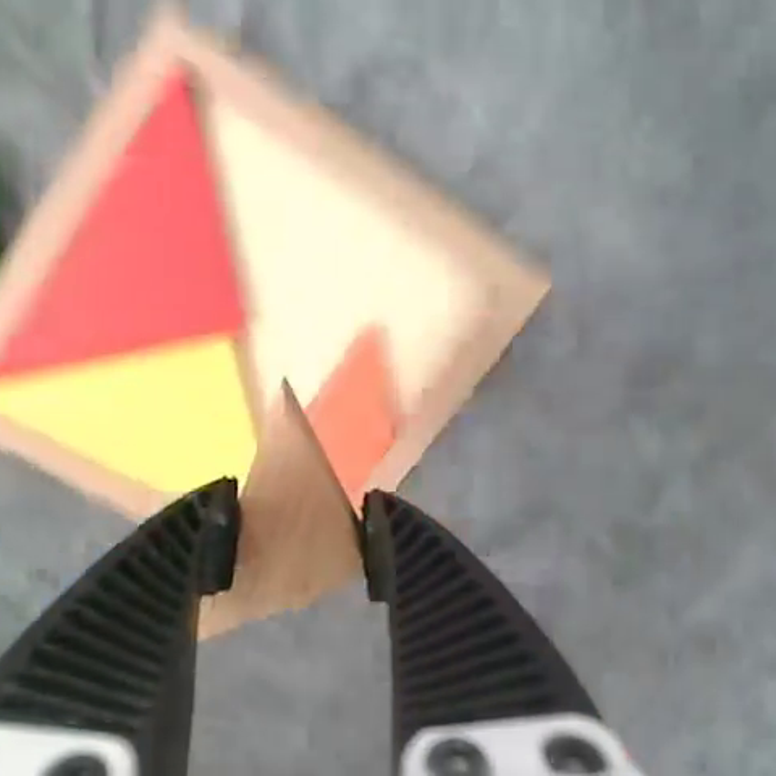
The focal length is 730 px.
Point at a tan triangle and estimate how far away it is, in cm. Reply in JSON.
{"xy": [288, 438], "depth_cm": 12.1}
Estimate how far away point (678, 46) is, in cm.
19.0
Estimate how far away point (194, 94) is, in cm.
18.0
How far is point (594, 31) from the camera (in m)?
0.188
